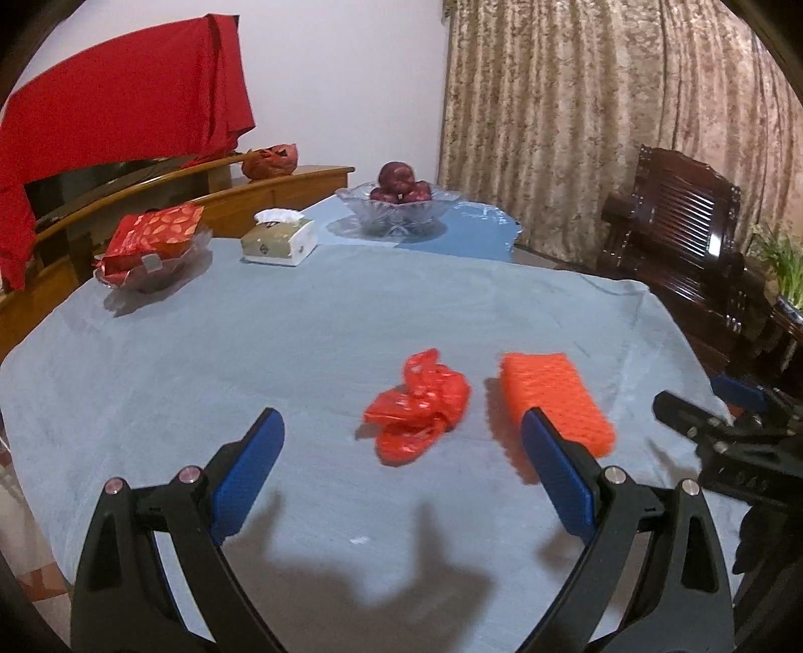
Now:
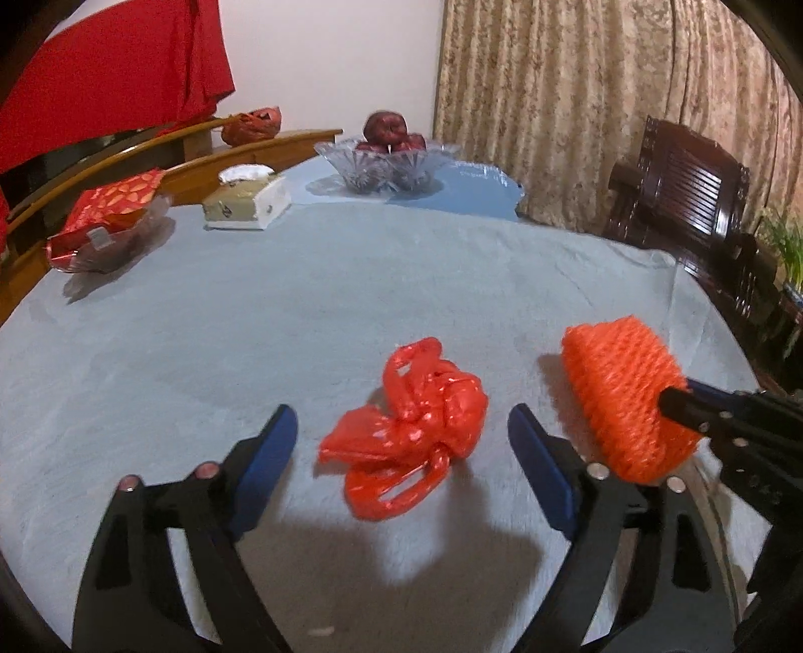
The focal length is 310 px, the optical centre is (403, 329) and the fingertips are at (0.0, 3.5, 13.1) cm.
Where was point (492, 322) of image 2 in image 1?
[479, 341]
